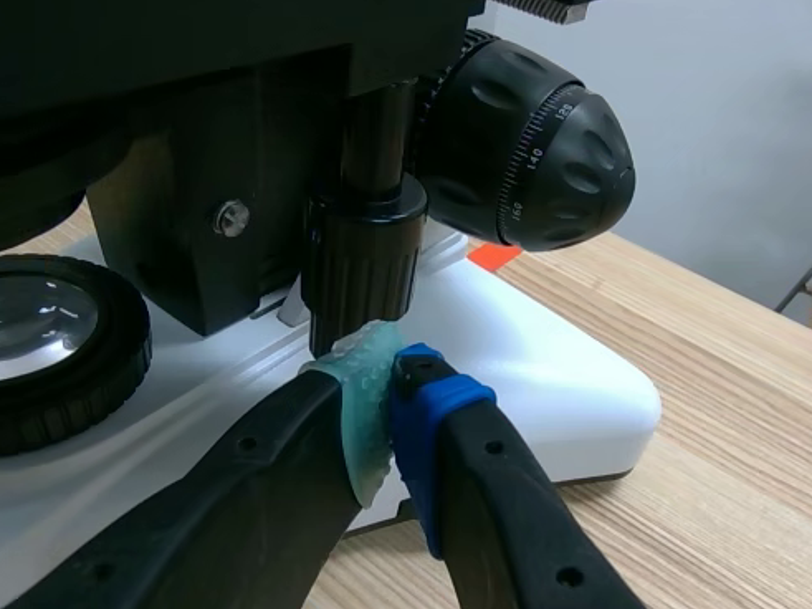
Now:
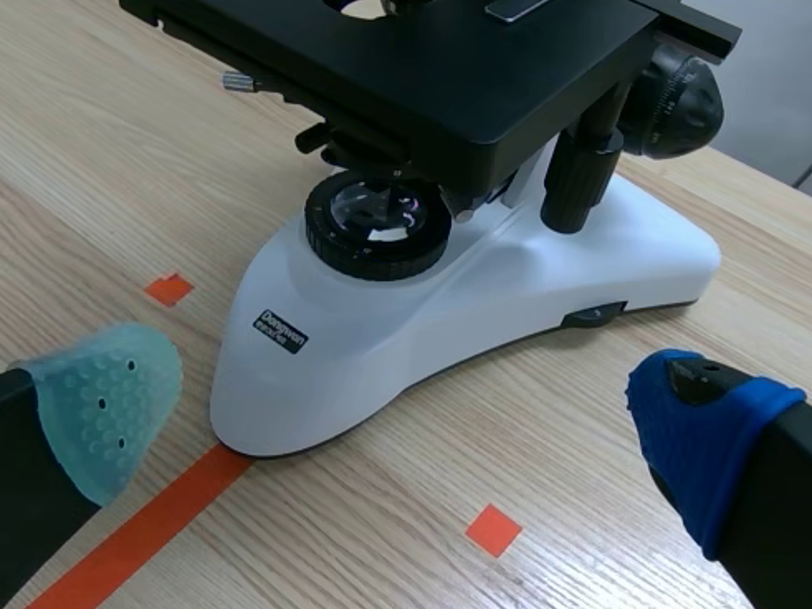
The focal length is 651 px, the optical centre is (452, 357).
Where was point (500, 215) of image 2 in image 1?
[268, 337]
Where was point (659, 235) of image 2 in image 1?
[560, 372]
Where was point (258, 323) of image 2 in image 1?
out of view
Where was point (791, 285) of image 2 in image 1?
[773, 443]
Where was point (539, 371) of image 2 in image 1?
[358, 595]
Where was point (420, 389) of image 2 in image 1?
out of view
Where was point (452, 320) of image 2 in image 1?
hidden
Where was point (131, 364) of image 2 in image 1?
moved
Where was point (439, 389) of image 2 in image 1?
out of view
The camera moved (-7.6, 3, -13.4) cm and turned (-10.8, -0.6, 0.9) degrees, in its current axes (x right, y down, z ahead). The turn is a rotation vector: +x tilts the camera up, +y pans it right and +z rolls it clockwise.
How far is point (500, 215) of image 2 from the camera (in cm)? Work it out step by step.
Same point in image 1: (268, 337)
Lens distortion: small
With the camera's turn undone = (268, 337) rotated by (10.8, 0.6, -0.9) degrees = (270, 215)
Disparity in x = 270 - 500 = -230 px
Pixels from centre = 270 - 452 = -182 px
Depth = (focal length × move right - pixels from centre × move ahead) / disparity = (651 × (-7.6) - (-182) × (-13.4)) / (-230) = (-4947.6 - 2438.8) / (-230) = -7386.4 / (-230) = 32.1 cm
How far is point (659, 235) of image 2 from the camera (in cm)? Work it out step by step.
Same point in image 1: (560, 372)
Lens distortion: small
With the camera's turn undone = (560, 372) rotated by (10.8, 0.6, -0.9) degrees = (568, 246)
Disparity in x = 568 - 659 = -91 px
Pixels from centre = 568 - 452 = 116 px
Depth = (focal length × move right - pixels from centre × move ahead) / disparity = (651 × (-7.6) - 116 × (-13.4)) / (-91) = (-4947.6 - (-1554.4)) / (-91) = -3393.2 / (-91) = 37.3 cm
